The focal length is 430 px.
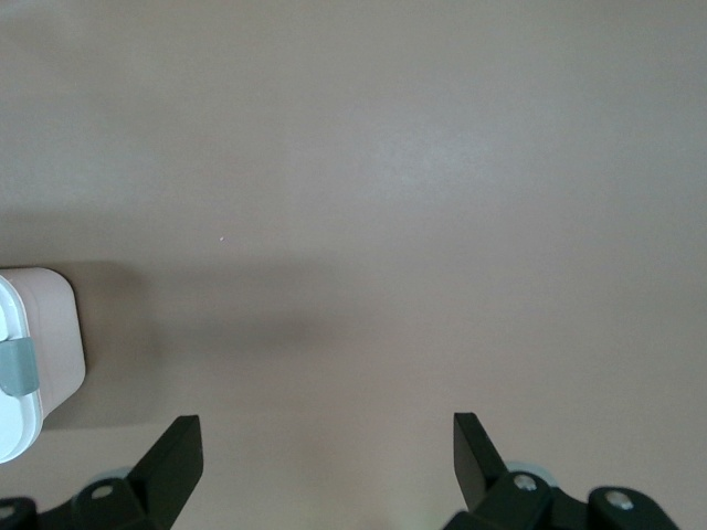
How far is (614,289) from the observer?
62.6 cm

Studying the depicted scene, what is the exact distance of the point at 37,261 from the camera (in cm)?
61.8

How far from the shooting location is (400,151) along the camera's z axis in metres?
0.596

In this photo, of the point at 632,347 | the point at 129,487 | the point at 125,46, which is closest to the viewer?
the point at 129,487

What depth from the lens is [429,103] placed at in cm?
58.5

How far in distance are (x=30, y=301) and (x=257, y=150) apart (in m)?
0.337

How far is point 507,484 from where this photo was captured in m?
0.105

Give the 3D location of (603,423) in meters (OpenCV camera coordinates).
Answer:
(0.385, 0.244, 0.658)

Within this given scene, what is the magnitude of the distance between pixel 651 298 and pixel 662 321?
0.041 metres

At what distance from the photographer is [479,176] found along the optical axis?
601mm

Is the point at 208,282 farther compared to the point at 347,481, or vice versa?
the point at 347,481

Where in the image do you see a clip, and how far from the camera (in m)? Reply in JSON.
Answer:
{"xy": [16, 367], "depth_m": 0.474}

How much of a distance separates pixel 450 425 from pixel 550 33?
580 millimetres

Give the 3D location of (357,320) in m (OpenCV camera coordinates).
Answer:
(0.002, 0.080, 0.633)

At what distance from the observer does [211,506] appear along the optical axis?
0.680 meters

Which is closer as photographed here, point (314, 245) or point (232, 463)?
point (314, 245)

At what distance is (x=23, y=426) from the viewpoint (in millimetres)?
492

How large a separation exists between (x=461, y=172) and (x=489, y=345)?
0.846 feet
